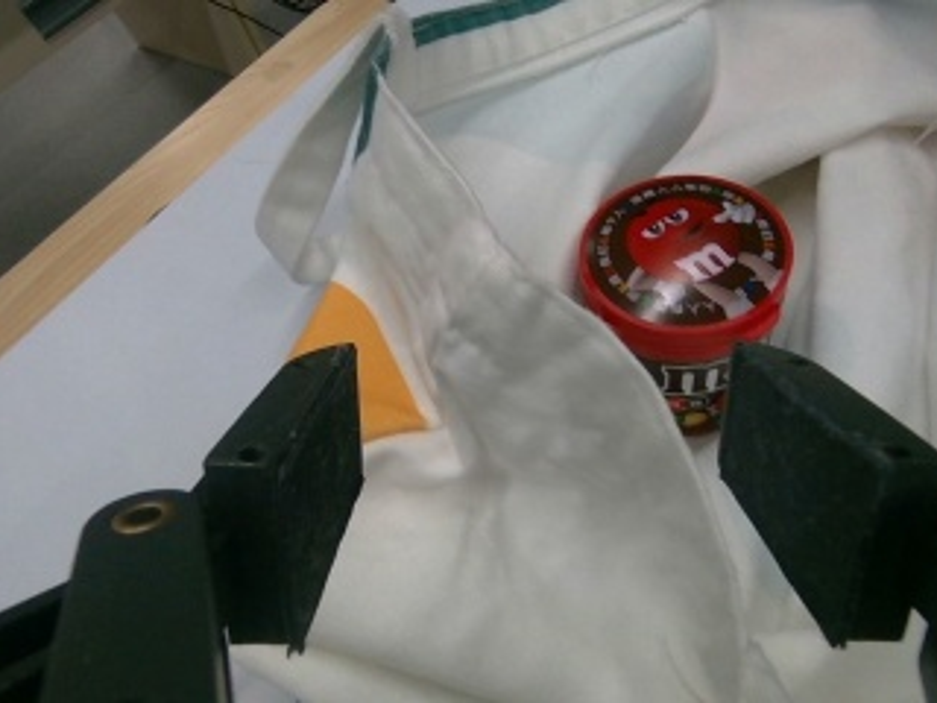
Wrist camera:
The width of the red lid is 6 centimeters.
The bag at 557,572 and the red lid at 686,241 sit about 11 centimeters from each other.
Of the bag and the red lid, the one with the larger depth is the red lid.
